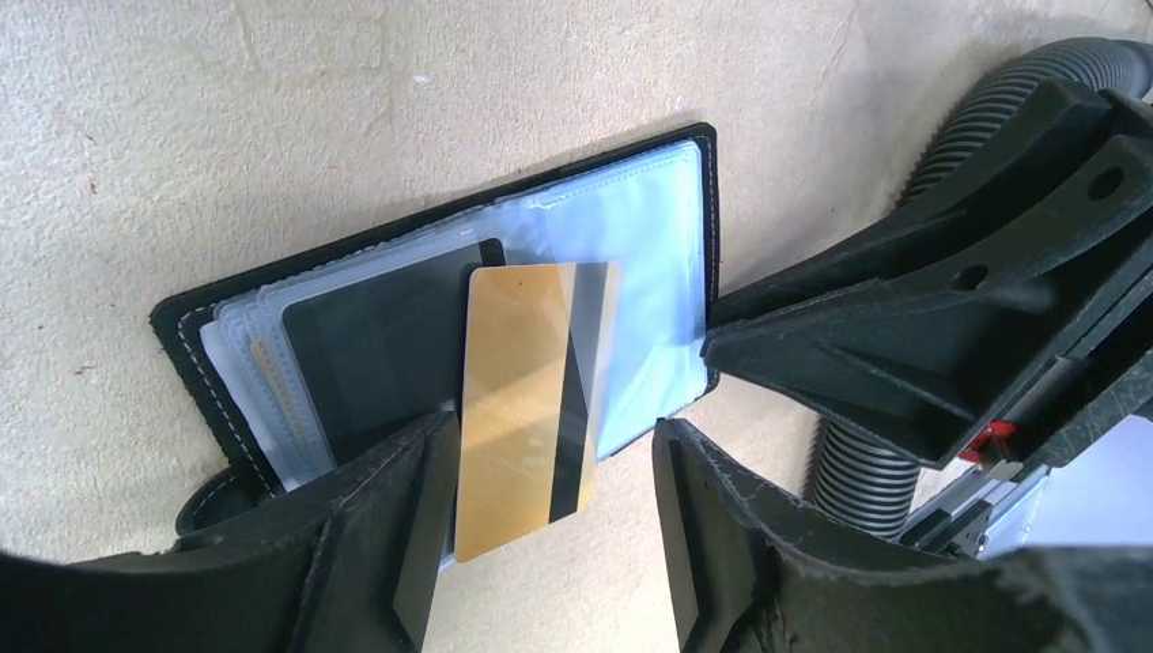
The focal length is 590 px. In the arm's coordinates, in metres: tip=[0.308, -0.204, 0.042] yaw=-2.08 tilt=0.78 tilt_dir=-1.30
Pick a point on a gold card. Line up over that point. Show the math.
Gold card: pixel (524, 408)
Where the gripper would land: (513, 396)
Offset right in the image ≈ 0.004 m
Offset up in the image ≈ -0.005 m
Image right, in the arm's axes = (cos(yaw), sin(yaw)) = (cos(-2.08), sin(-2.08)) = (-0.487, -0.873)
Image up, in the arm's axes = (-sin(yaw), cos(yaw)) = (0.873, -0.487)
Move = offset right * image right + offset up * image up = 0.004 * (-0.487, -0.873) + (-0.005) * (0.873, -0.487) = (-0.006, -0.001) m
Target = tip + move = (0.308, -0.204) + (-0.006, -0.001) = (0.302, -0.205) m
Length of the move = sqrt((-0.006)^2 + (-0.001)^2) = 0.006 m
Already lined up (within 0.02 m)? 0.006 < 0.02, so yes
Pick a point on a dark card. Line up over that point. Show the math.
Dark card: pixel (381, 354)
Where the gripper would land: (513, 396)
Offset right in the image ≈ -0.036 m
Offset up in the image ≈ 0.021 m
Image right, in the arm's axes = (cos(yaw), sin(yaw)) = (cos(-2.08), sin(-2.08)) = (-0.487, -0.873)
Image up, in the arm's axes = (-sin(yaw), cos(yaw)) = (0.873, -0.487)
Move = offset right * image right + offset up * image up = -0.036 * (-0.487, -0.873) + 0.021 * (0.873, -0.487) = (0.036, 0.021) m
Target = tip + move = (0.308, -0.204) + (0.036, 0.021) = (0.344, -0.183) m
Length of the move = sqrt(0.036^2 + 0.021^2) = 0.042 m
Already lined up (within 0.02 m)? 0.042 >= 0.02, so no
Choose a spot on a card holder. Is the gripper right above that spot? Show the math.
Card holder: pixel (653, 271)
Where the gripper would land: (513, 396)
Offset right in the image ≈ 0.053 m
Offset up in the image ≈ 0.028 m
Image right, in the arm's axes = (cos(yaw), sin(yaw)) = (cos(-2.08), sin(-2.08)) = (-0.487, -0.873)
Image up, in the arm's axes = (-sin(yaw), cos(yaw)) = (0.873, -0.487)
Move = offset right * image right + offset up * image up = 0.053 * (-0.487, -0.873) + 0.028 * (0.873, -0.487) = (-0.001, -0.060) m
Target = tip + move = (0.308, -0.204) + (-0.001, -0.060) = (0.307, -0.264) m
Length of the move = sqrt((-0.001)^2 + (-0.060)^2) = 0.060 m
Lined up (within 0.02 m)? 0.060 >= 0.02, so no
